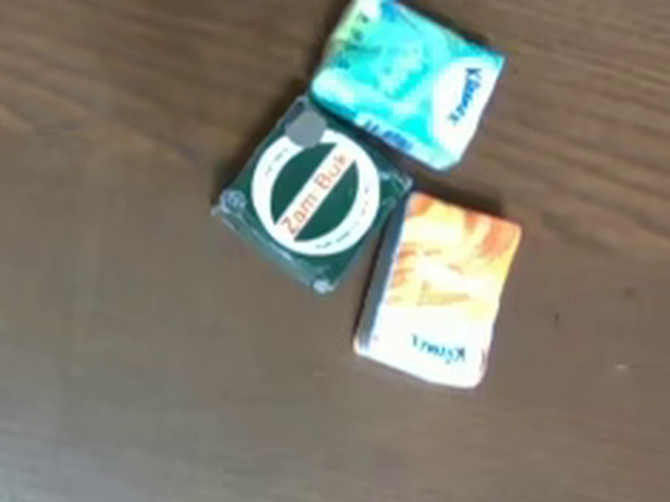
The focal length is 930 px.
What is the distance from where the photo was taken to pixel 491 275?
1.369 ft

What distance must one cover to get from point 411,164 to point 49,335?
0.18 meters

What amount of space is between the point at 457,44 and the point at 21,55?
7.67 inches

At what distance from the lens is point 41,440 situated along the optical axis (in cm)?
39.1

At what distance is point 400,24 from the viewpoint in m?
0.42

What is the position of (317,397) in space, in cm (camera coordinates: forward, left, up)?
(42.3, 0.9, -6.7)

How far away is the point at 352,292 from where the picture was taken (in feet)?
1.42

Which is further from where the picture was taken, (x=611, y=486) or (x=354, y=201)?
(x=611, y=486)

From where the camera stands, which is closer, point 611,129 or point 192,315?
point 192,315

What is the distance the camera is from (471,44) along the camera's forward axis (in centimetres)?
42.6

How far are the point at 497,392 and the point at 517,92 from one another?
0.14m

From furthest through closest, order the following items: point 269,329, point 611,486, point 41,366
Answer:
1. point 611,486
2. point 269,329
3. point 41,366

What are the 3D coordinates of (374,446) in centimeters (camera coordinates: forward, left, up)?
(42.7, -1.7, -8.9)

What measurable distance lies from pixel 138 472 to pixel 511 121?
240mm

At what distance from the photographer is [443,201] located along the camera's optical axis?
17.60 inches

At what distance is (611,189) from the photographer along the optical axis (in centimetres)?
46.8

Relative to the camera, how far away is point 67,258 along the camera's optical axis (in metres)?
0.40

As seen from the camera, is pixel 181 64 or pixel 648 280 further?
pixel 648 280

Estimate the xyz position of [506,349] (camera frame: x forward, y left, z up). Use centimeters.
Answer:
(44.7, -7.7, -4.6)

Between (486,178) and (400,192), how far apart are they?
57mm

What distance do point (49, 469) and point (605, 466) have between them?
25.6cm

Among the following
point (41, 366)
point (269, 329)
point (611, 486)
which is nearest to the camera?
point (41, 366)

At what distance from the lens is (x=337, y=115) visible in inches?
16.46
